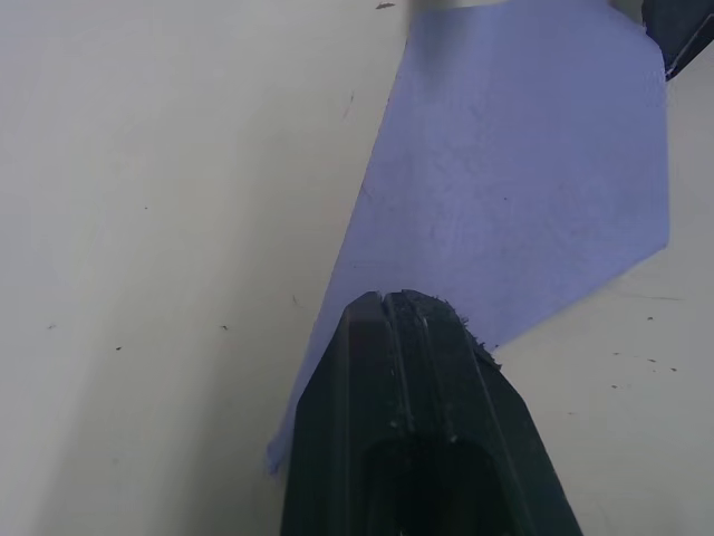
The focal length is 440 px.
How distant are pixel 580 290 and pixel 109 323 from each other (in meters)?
0.112

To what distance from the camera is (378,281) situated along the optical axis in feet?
0.328

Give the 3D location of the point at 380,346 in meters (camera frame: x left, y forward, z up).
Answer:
(-0.004, 0.066, -0.012)

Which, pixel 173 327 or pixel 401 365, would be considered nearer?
pixel 401 365

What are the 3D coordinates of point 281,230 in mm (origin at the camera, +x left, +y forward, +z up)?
(20, 115, 10)

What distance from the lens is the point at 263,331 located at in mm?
101

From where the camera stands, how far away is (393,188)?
11.4 cm

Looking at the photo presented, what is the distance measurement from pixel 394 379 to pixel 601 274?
70 mm

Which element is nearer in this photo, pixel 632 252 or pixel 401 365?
pixel 401 365

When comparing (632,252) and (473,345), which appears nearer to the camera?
(473,345)

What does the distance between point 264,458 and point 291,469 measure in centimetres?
2.8

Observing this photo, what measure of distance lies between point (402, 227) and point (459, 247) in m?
0.015

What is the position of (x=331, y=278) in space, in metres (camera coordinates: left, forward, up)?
(0.006, 0.101, -0.003)

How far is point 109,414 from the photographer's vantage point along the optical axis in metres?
0.094

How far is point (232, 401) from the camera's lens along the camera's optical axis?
0.306 feet

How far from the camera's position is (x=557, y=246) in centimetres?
10.7

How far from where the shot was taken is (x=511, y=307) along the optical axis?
99 millimetres

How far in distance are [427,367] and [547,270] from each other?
0.055 m

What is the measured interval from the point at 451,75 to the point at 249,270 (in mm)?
86

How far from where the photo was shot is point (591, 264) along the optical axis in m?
0.106

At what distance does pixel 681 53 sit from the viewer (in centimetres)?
12.6
